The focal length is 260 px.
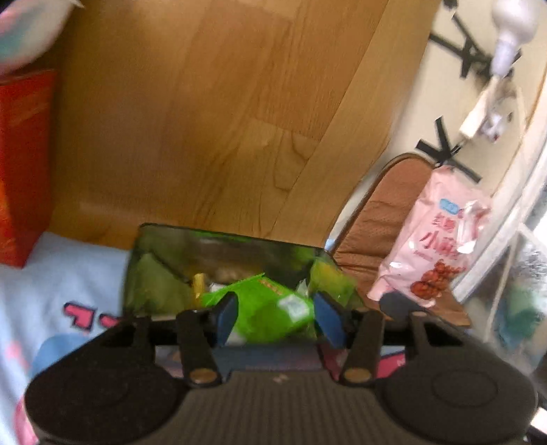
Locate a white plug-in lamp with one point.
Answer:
(511,27)

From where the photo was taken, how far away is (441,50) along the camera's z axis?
0.266 m

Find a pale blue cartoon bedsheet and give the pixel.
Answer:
[46, 276]

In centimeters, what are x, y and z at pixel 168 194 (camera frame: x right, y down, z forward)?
(-13.4, -3.6, 31.2)

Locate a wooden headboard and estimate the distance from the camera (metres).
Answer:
(211, 129), 0.276 metres

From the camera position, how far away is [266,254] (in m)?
0.261

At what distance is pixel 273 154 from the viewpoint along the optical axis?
1.015 ft

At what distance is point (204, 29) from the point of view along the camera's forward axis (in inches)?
8.20

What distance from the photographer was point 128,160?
0.273 metres

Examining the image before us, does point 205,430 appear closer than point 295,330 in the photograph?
Yes

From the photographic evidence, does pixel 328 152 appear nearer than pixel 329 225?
Yes

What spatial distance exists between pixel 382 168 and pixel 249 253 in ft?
0.785

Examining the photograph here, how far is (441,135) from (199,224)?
0.405 m

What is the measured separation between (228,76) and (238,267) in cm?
19.7

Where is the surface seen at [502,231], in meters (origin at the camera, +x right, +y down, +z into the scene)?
(0.568, 0.013, 0.463)

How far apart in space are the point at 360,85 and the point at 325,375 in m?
0.303

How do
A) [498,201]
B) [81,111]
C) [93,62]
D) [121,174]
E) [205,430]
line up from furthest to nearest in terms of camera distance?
1. [498,201]
2. [121,174]
3. [81,111]
4. [93,62]
5. [205,430]

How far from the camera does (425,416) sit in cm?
3.8

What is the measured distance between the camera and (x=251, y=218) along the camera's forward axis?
1.198 ft

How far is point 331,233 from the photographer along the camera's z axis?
410mm
